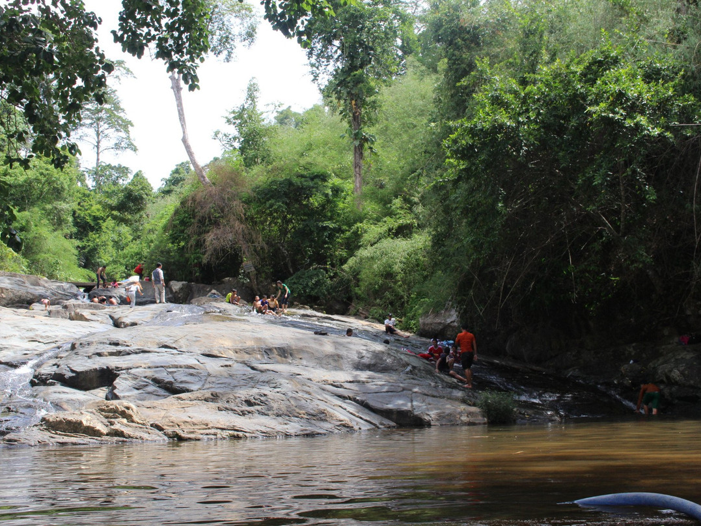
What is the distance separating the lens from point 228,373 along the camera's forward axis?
12.5m

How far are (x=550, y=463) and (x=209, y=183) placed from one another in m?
31.4

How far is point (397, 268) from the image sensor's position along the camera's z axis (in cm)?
2691

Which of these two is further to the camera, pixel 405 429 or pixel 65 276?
pixel 65 276

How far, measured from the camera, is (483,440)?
7921mm

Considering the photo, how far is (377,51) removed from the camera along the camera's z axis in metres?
33.5

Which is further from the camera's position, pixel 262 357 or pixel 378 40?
pixel 378 40

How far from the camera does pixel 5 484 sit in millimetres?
4591

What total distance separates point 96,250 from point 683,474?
1967 inches

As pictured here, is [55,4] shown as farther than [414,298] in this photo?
No

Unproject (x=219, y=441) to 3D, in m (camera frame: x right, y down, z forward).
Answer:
(-1.93, 2.63, 9.16)

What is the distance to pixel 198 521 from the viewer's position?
114 inches

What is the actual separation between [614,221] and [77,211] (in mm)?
42376

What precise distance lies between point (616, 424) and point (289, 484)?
854 cm

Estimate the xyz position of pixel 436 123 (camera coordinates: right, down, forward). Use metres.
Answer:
(3.29, -5.35, 23.73)

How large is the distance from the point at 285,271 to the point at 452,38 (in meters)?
16.6

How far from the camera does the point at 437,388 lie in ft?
45.4

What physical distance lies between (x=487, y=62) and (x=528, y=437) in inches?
512

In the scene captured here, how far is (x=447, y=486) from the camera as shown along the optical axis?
385 cm

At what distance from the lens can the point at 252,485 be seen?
4.21 m

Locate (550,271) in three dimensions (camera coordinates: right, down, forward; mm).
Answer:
(5897, 258, 18231)

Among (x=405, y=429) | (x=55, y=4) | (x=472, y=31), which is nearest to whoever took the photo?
(x=55, y=4)

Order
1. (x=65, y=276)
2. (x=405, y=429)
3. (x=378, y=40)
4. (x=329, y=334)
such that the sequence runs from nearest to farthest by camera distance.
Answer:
(x=405, y=429) < (x=329, y=334) < (x=378, y=40) < (x=65, y=276)
